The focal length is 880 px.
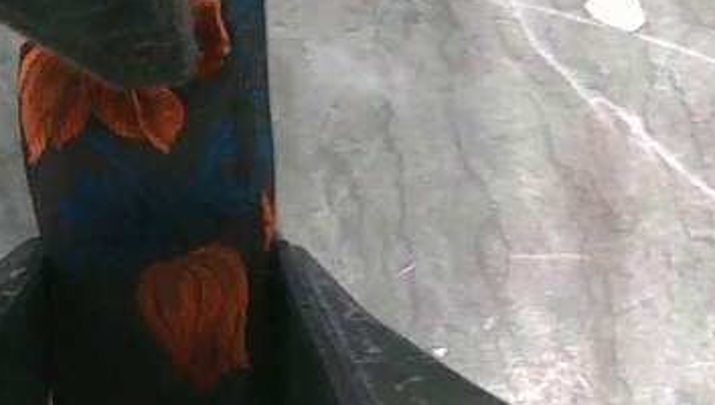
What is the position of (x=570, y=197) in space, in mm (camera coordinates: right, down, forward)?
(36, -1, 162)

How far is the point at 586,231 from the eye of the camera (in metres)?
0.16

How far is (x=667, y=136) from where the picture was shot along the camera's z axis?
16.5cm

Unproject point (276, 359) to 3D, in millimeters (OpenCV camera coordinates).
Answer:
(-13, 24, 133)

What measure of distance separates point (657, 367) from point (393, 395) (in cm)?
9.1

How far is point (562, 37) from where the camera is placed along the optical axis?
0.535 feet

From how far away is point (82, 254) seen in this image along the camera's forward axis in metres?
0.13

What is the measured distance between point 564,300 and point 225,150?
6.8 cm

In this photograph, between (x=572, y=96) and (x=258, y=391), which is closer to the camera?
(x=258, y=391)

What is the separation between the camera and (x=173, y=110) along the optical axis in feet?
0.42

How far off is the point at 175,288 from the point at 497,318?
59 mm

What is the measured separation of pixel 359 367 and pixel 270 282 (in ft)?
0.14

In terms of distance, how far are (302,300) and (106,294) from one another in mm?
34

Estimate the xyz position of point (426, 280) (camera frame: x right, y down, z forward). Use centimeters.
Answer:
(1.1, 1.3, 15.8)

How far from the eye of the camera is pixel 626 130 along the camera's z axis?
164 mm

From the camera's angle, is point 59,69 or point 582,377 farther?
point 582,377

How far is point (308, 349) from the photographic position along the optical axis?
0.10 metres

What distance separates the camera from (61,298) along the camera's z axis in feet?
0.42

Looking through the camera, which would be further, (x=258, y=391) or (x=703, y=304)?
(x=703, y=304)

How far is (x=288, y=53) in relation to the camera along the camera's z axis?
157mm

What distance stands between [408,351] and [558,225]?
0.226 ft
